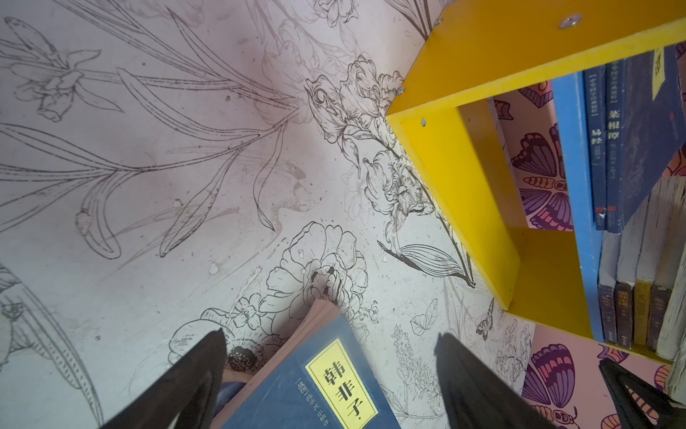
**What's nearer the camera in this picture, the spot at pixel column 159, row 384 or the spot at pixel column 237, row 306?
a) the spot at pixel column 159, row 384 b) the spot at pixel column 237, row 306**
a) the spot at pixel column 159, row 384

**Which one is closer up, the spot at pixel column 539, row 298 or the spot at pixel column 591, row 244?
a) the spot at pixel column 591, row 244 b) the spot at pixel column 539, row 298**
a) the spot at pixel column 591, row 244

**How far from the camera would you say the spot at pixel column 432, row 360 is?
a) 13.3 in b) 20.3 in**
a) 13.3 in

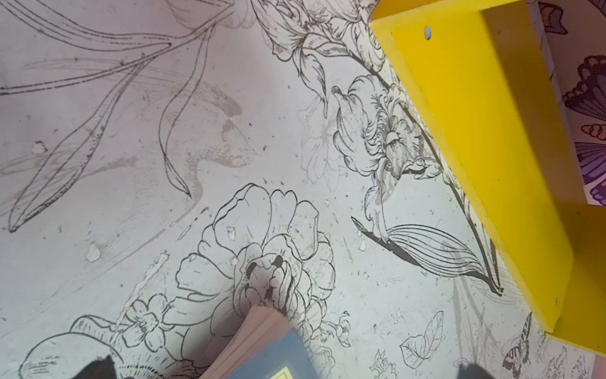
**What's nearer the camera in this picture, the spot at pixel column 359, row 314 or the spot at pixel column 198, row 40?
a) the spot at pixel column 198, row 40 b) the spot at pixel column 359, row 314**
a) the spot at pixel column 198, row 40

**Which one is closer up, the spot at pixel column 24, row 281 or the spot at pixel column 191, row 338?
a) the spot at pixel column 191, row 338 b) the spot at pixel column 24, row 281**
b) the spot at pixel column 24, row 281

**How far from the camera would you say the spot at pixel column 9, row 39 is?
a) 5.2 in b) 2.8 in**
a) 5.2 in

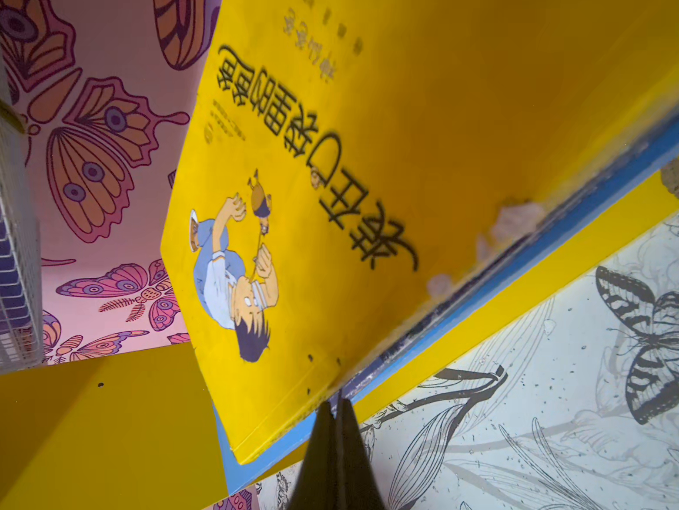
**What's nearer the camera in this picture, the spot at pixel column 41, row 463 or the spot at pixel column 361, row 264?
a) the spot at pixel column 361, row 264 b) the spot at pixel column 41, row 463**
a) the spot at pixel column 361, row 264

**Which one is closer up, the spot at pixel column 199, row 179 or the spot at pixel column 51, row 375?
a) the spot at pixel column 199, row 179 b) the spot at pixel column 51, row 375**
a) the spot at pixel column 199, row 179

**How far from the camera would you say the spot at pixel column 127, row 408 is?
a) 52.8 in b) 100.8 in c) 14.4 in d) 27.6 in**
c) 14.4 in

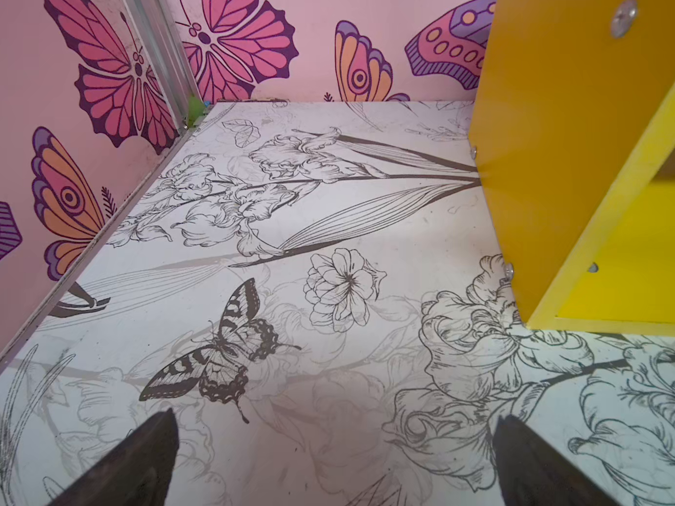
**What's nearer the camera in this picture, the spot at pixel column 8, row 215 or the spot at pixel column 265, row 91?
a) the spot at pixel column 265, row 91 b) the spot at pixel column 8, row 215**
b) the spot at pixel column 8, row 215

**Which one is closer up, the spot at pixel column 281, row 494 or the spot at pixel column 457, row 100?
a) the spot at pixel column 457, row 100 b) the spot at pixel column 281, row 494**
b) the spot at pixel column 281, row 494

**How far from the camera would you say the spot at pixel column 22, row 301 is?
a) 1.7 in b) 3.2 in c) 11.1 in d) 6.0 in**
c) 11.1 in

